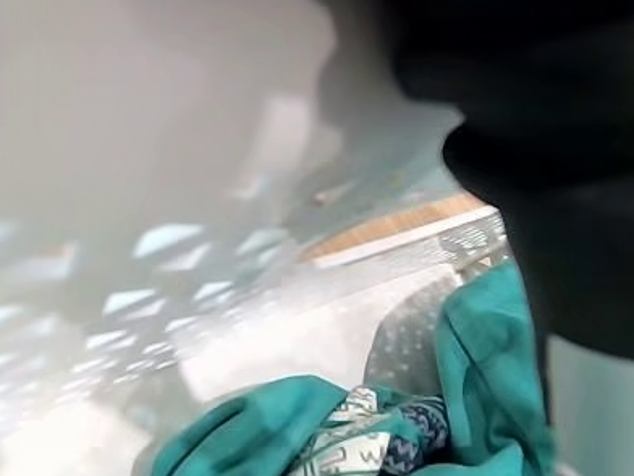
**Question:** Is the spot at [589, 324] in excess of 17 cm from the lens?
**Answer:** No.

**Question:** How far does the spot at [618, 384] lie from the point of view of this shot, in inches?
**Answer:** I'd estimate 2.8 in.

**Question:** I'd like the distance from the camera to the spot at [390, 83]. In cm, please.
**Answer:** About 7.2 cm from the camera.

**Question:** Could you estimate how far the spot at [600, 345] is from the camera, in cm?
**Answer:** Roughly 7.0 cm from the viewpoint.

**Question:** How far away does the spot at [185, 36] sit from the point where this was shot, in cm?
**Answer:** Estimated at 5.1 cm.

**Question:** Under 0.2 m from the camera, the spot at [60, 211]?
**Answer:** Yes.

